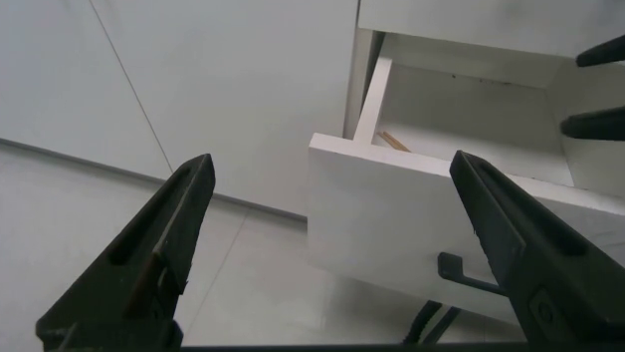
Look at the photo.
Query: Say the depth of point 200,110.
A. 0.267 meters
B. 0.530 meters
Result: B
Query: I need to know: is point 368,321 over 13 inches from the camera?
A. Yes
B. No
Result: A
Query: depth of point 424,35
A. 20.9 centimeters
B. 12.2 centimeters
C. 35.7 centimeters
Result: C
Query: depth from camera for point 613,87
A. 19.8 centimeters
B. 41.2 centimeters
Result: B
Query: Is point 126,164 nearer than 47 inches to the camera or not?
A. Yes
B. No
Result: A
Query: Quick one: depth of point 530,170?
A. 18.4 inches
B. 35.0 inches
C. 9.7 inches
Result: A
